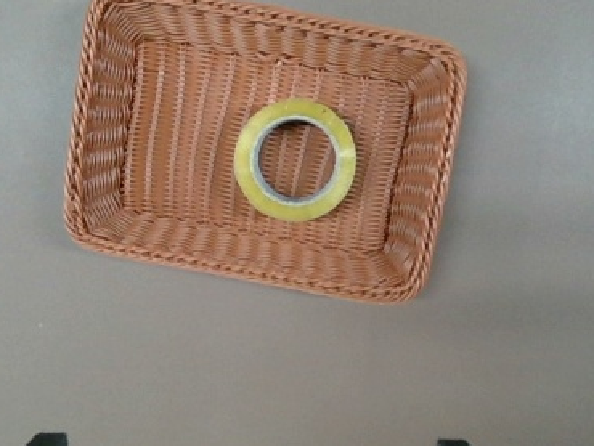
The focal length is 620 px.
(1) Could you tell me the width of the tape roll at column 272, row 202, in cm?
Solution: 11.5 cm or so.
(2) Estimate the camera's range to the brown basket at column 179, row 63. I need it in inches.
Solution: I'd say 24.2 in.
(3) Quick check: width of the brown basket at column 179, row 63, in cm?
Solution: The brown basket at column 179, row 63: about 34.4 cm.
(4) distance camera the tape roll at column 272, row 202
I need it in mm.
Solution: Roughly 606 mm.
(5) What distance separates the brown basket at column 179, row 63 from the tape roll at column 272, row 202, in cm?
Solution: I'd say 16.7 cm.
